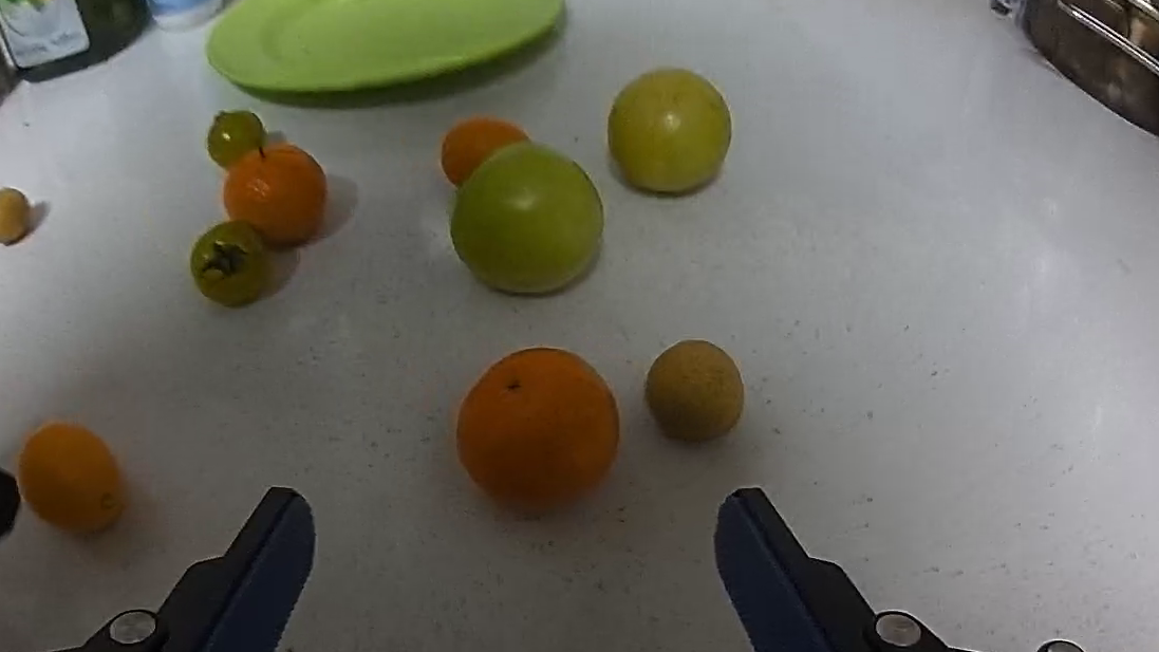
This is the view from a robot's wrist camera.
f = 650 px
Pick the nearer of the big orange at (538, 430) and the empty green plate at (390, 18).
big orange
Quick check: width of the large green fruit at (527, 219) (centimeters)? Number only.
4.9
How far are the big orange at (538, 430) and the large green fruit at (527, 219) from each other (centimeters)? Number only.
7.1
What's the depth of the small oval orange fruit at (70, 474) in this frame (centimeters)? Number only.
15.1
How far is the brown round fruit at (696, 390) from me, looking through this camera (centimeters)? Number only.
17.4
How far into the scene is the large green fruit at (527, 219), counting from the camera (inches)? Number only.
7.7
